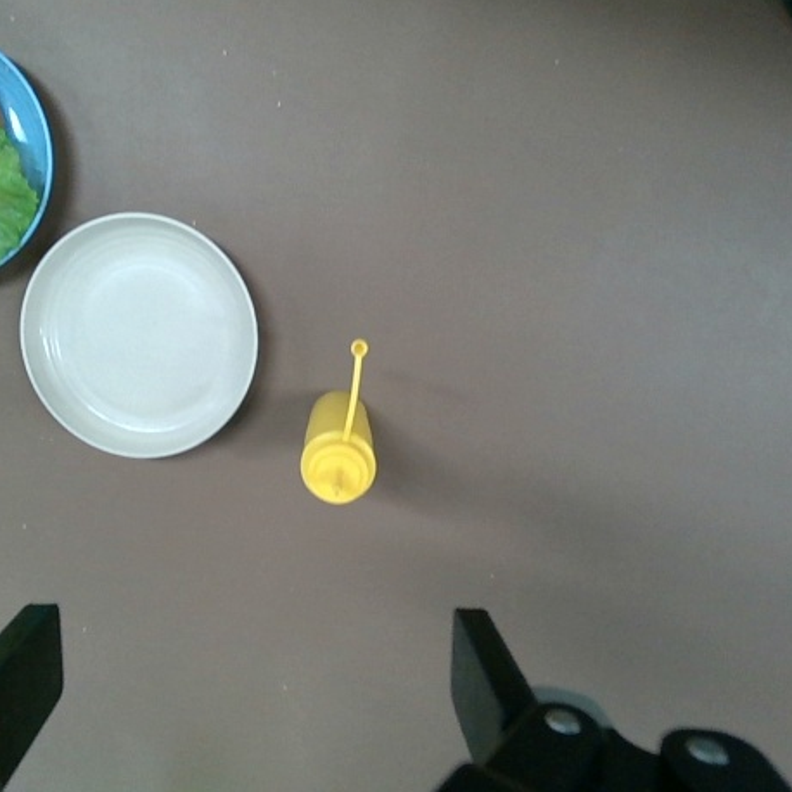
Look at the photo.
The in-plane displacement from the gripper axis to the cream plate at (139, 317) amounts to 12.5 cm to the left and 6.5 cm up.
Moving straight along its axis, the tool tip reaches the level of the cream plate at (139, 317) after 40.6 cm.
